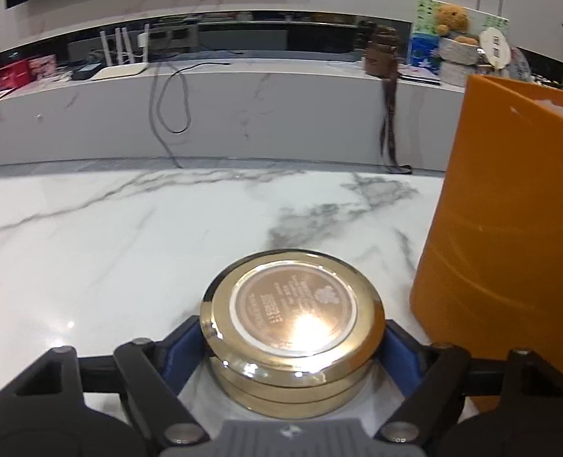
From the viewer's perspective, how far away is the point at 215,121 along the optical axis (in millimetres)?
1175

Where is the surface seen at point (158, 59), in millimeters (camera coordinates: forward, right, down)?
(1240, -469, -645)

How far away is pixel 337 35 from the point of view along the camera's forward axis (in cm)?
125.5

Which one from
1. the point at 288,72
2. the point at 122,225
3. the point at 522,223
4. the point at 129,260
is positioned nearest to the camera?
the point at 522,223

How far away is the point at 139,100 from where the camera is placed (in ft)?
3.736

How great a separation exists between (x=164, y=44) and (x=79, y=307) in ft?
4.343

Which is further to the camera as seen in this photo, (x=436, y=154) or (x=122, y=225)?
(x=436, y=154)

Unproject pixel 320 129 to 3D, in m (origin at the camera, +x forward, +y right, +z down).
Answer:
(1.170, 0.127, -0.326)

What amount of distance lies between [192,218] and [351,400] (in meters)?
0.163

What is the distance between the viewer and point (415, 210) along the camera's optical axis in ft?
0.834

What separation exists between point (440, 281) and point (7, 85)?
6.160 ft

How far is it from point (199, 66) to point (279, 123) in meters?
0.347

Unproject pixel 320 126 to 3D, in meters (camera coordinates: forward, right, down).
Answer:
(1.165, 0.125, -0.334)

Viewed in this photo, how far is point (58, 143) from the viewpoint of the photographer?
48.85 inches

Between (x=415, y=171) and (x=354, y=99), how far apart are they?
33.1 centimetres

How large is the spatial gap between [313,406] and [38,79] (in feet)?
5.978

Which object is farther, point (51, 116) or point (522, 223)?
point (51, 116)

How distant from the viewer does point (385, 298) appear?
0.607 ft

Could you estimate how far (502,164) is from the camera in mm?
105

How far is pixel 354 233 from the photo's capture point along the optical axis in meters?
0.230

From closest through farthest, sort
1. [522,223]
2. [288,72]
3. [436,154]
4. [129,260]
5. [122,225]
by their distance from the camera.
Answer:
1. [522,223]
2. [129,260]
3. [122,225]
4. [288,72]
5. [436,154]

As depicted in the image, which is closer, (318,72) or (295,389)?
(295,389)

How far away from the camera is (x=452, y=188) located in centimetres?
13.3
